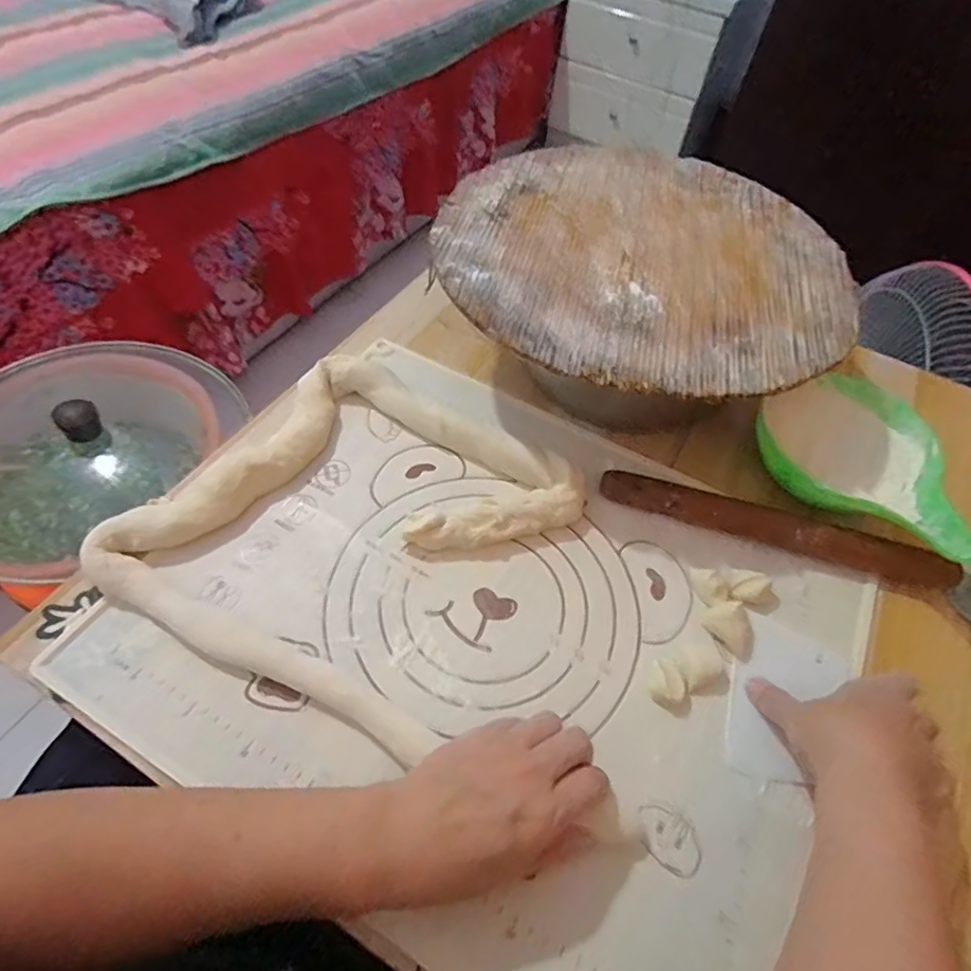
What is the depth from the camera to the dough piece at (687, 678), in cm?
41.6
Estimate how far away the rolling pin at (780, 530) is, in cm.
48.2
